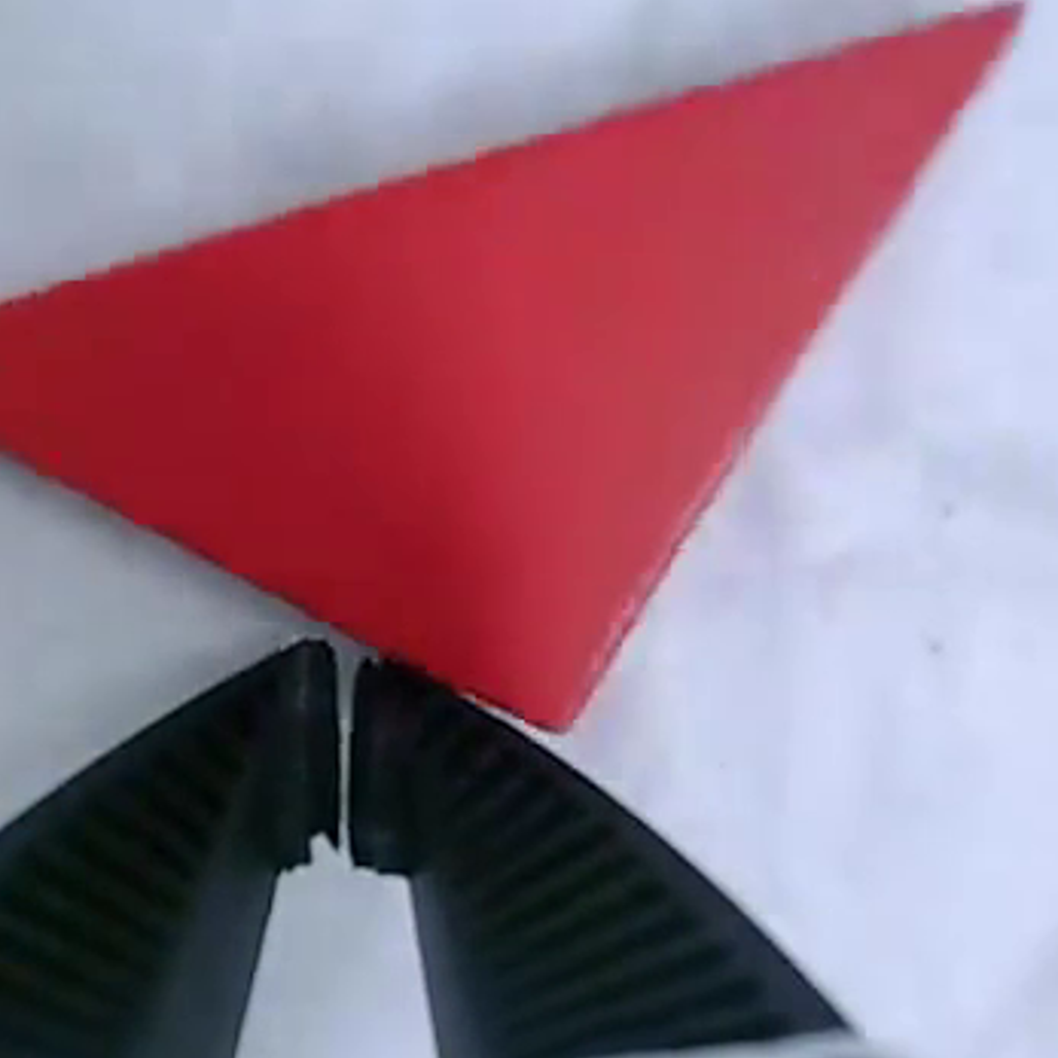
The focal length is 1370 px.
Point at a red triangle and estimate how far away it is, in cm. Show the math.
Position in the image: (443, 400)
Edges: (433, 173), (589, 686)
Size in pixels = √((589 - 433)² + (686 - 173)²) = 536 px
Physical size ≈ 4.8 cm
Depth = focal length · physical size / size in pixels = 1370 · 4.8 / 536 = 12.3 cm
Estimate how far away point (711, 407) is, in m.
0.119
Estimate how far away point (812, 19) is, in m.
0.117
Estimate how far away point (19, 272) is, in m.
0.124
